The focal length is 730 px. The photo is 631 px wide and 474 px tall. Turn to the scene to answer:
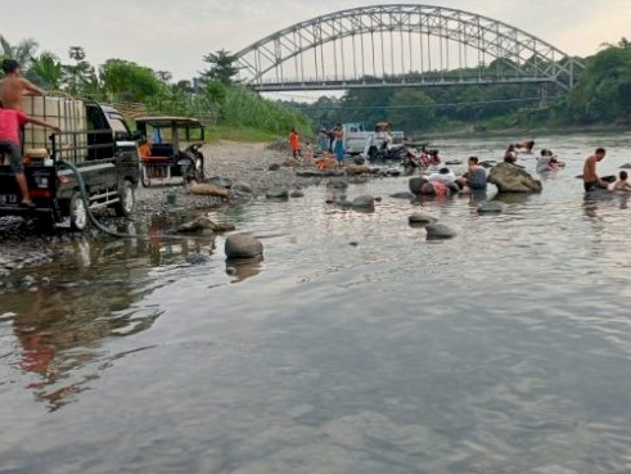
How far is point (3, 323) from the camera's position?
8.52 metres

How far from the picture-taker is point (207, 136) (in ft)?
181

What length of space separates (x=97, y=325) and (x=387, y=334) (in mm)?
3298

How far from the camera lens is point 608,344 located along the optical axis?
702 centimetres

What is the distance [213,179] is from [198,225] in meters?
12.7

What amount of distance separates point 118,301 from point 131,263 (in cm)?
261

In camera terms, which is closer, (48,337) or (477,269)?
(48,337)

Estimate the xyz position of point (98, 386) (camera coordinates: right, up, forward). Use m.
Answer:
(-1.89, -1.31, 6.46)

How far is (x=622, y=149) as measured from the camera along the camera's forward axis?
52450 millimetres

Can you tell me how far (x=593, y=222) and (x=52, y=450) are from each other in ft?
45.6

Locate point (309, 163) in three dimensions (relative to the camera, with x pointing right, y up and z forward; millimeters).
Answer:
(-342, 4288, 43024)

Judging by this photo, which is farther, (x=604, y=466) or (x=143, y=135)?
(x=143, y=135)

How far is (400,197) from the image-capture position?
2396 cm

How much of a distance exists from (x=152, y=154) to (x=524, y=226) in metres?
14.4

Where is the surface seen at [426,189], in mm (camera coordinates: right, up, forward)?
(3704, 1589, 24162)

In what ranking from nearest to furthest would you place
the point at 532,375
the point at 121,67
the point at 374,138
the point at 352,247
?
the point at 532,375 → the point at 352,247 → the point at 374,138 → the point at 121,67

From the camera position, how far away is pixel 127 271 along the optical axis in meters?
11.5

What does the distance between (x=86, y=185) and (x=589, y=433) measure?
11891 millimetres

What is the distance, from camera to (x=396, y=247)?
542 inches

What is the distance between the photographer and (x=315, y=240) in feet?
48.6

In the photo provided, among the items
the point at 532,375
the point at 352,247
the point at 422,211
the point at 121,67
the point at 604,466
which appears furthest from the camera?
the point at 121,67

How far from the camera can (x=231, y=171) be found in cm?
3441

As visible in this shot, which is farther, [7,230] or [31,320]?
[7,230]
